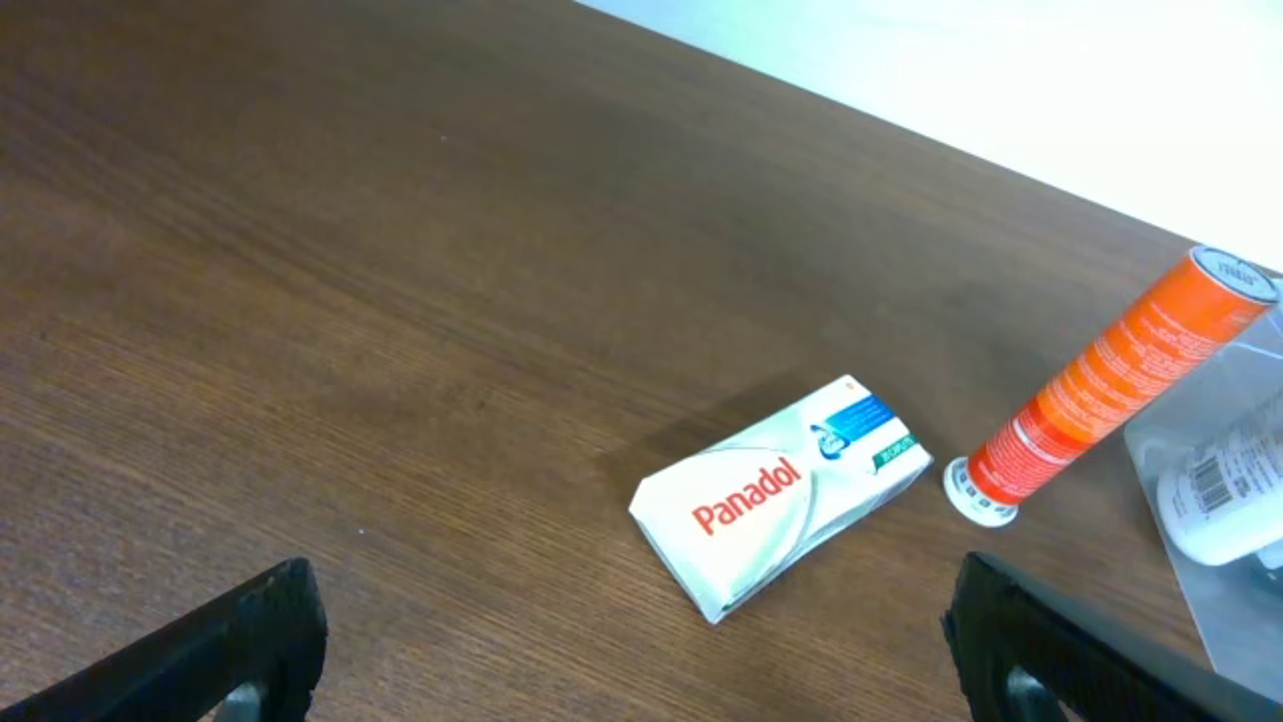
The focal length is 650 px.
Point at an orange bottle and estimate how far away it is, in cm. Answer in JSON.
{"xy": [1205, 301], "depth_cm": 19.9}
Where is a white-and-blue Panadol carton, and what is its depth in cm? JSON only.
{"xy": [742, 508], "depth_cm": 23.1}
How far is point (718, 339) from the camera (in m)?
0.329
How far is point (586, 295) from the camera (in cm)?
32.7
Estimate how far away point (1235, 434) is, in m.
0.287
